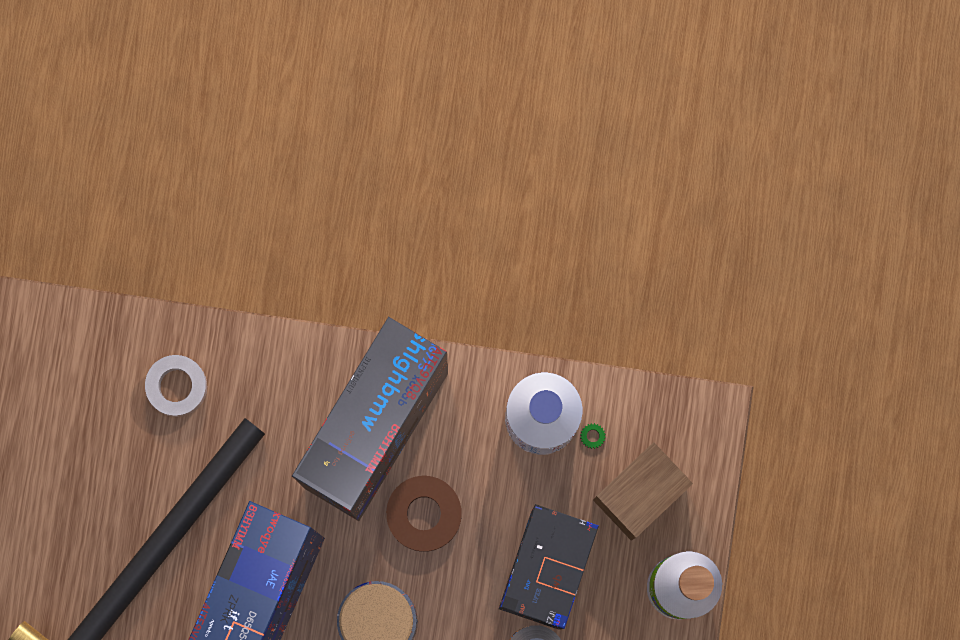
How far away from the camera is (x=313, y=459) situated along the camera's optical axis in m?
2.68

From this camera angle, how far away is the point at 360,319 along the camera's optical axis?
3.64 metres

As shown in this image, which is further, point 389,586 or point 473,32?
point 473,32

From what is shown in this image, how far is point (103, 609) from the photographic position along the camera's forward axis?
2.87 m

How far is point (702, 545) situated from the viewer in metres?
2.90

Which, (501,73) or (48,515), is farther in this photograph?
(501,73)

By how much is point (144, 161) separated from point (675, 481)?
42.17 inches

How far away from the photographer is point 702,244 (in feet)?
11.97

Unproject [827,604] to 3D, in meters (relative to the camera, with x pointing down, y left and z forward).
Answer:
(0.336, -0.410, 3.606)

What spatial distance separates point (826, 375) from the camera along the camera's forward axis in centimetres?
363.4

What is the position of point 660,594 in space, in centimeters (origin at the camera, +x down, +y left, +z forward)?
(24.7, -16.3, 275.3)

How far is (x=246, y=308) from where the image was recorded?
363.9 centimetres

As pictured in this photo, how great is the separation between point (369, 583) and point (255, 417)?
0.22 meters

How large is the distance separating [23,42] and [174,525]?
98.9cm

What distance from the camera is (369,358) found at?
8.832 ft

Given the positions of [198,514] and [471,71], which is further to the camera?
[471,71]

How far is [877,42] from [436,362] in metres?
1.17
